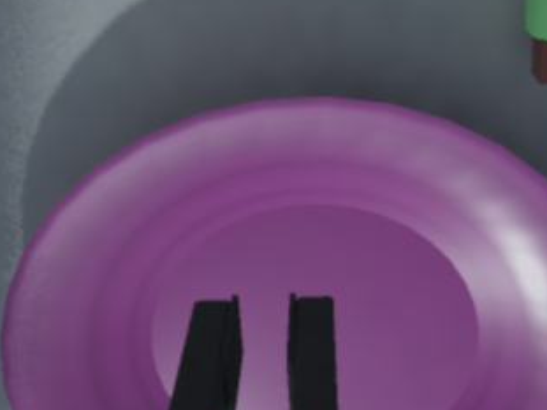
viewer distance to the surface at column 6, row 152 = 9.0 inches
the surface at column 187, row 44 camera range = 8.3 inches
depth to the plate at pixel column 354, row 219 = 9.0 inches
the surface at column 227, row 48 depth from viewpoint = 8.3 inches
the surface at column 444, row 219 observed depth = 8.8 inches
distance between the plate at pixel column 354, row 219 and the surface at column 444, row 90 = 1.8 inches
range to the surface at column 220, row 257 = 9.3 inches
